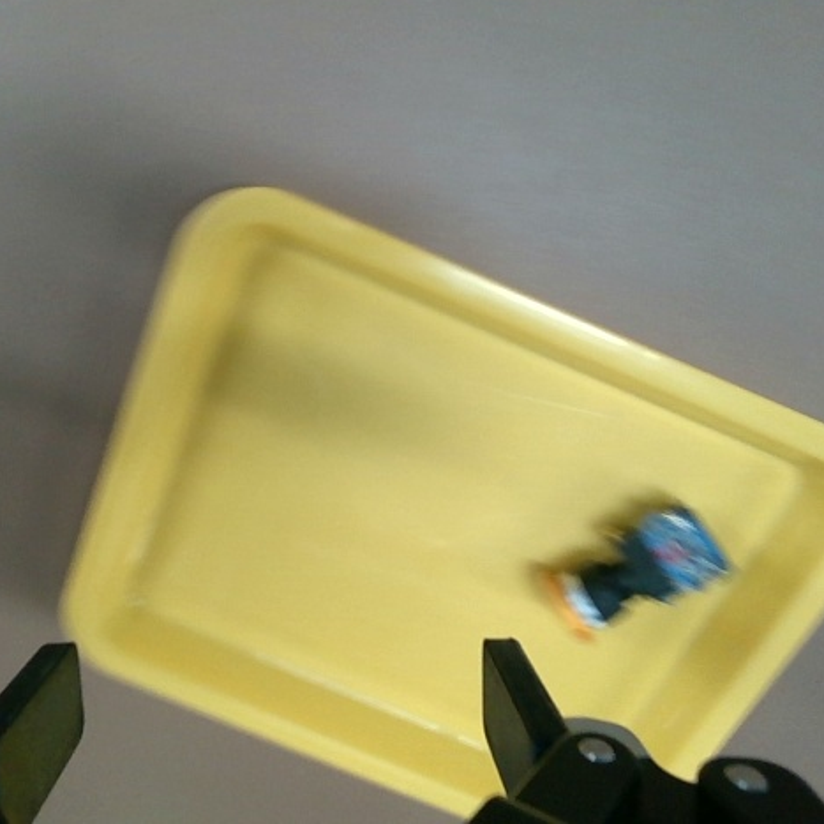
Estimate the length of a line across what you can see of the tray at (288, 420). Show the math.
True size ~ 33.4 cm
Edge pixels: (123, 402), (772, 680)
Size in pixels = sqrt((772 - 123)**2 + (680 - 402)**2) = 706 px
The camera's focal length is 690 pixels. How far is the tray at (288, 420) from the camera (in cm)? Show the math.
Distance from the camera = focal length * true size / size in pixels = 690 * 33.4 / 706 = 32.6 cm
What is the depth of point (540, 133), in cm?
28.7
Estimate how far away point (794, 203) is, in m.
0.29
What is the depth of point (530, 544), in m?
0.34
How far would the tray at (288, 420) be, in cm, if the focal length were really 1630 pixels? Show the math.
Distance from the camera = focal length * true size / size in pixels = 1630 * 33.4 / 706 = 77.1 cm
